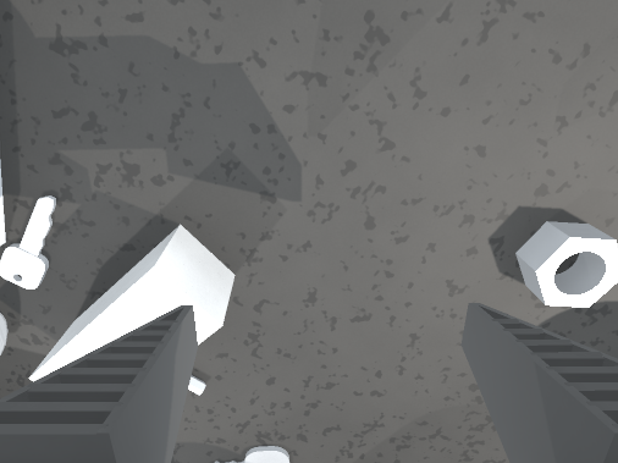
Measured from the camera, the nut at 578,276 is 19 centimeters away.
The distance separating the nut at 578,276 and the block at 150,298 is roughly 18 centimeters.
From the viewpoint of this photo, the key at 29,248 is 18 centimeters away.
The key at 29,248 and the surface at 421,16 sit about 19 centimeters from each other.
